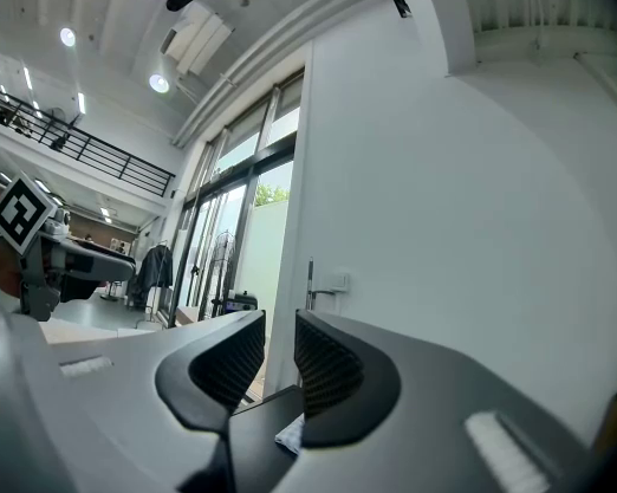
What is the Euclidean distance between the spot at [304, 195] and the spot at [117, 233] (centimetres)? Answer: The real-world distance between the spot at [304, 195] and the spot at [117, 233] is approximately 717.0 centimetres.
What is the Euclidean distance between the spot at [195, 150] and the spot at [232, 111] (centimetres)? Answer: The real-world distance between the spot at [195, 150] and the spot at [232, 111] is approximately 133.7 centimetres.
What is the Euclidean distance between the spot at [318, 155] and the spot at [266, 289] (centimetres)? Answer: The real-world distance between the spot at [318, 155] and the spot at [266, 289] is approximately 110.9 centimetres.
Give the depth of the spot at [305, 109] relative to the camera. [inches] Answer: The spot at [305, 109] lies at roughly 48.9 inches from the camera.
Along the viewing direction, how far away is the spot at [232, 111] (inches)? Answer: From where the picture was taken, the spot at [232, 111] is about 107.3 inches away.
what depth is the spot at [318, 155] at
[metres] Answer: From the viewpoint of this photo, the spot at [318, 155] is 1.063 metres away.
